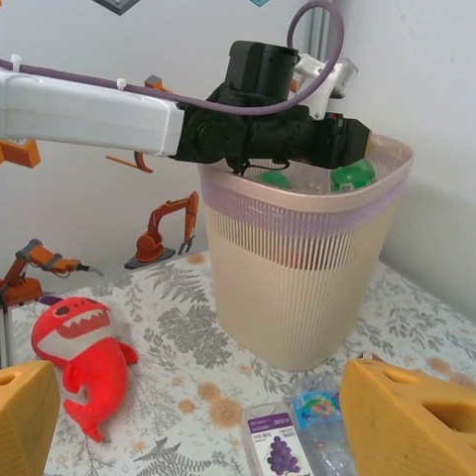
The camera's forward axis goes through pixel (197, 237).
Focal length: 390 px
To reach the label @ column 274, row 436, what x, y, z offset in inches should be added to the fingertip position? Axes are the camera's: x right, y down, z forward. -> (3.5, 7.9, 14.2)
